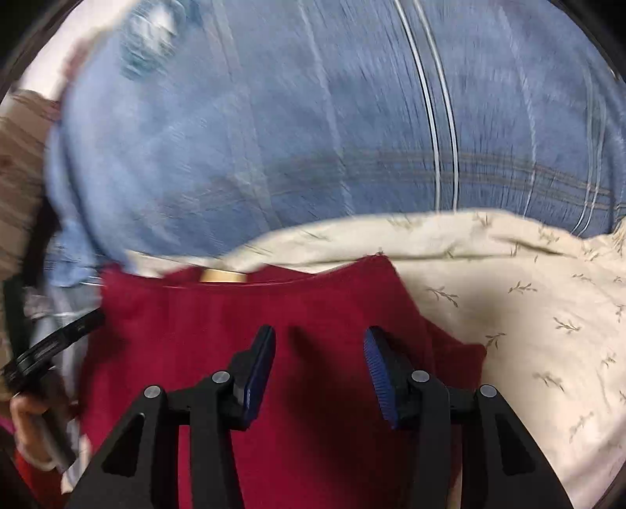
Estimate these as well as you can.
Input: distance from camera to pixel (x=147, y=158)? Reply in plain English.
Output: About 20.0 cm.
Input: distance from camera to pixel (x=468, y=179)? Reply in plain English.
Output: About 14.1 cm.
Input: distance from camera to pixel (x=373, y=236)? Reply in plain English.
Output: About 18.0 cm.
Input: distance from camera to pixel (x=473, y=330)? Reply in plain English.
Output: About 12.9 cm.
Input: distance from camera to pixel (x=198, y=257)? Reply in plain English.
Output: About 26.4 cm.
